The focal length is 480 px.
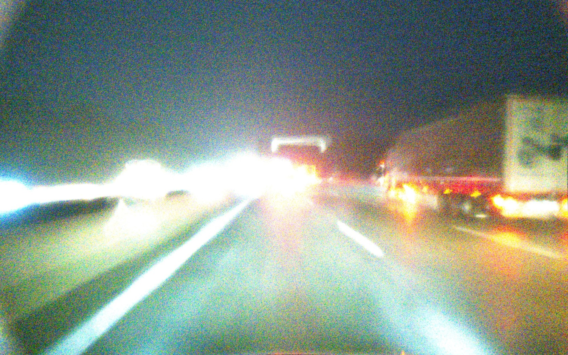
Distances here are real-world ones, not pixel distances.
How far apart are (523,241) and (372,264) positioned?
7609mm

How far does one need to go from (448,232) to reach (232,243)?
597 centimetres

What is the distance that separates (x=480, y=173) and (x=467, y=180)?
0.81 m

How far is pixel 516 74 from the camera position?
13477 millimetres

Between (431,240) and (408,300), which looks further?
(431,240)

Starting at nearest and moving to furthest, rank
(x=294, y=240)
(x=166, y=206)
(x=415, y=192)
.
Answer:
(x=294, y=240)
(x=166, y=206)
(x=415, y=192)

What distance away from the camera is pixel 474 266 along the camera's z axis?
8071 millimetres

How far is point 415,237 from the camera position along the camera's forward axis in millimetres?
11629

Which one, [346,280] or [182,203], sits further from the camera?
[182,203]

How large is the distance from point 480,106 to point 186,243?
11.4 metres

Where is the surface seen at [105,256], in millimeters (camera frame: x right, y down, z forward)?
(-2949, 1256, 7672)

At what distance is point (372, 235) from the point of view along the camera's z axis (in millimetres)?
11666

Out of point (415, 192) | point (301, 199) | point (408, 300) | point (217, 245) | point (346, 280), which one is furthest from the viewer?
point (301, 199)

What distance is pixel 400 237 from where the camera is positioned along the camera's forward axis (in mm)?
11868

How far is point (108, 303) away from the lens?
545cm

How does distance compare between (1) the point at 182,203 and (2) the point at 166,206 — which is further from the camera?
(1) the point at 182,203

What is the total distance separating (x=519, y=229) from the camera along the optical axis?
13687mm

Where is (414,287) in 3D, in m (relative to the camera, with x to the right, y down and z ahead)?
(1.69, 1.45, 6.43)

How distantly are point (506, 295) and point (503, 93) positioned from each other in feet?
33.4

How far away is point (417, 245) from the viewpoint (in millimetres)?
10407

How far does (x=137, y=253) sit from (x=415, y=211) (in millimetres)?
17526

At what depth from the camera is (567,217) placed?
13606mm

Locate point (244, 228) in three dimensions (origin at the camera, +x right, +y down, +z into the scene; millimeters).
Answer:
(-1239, 1424, 13339)
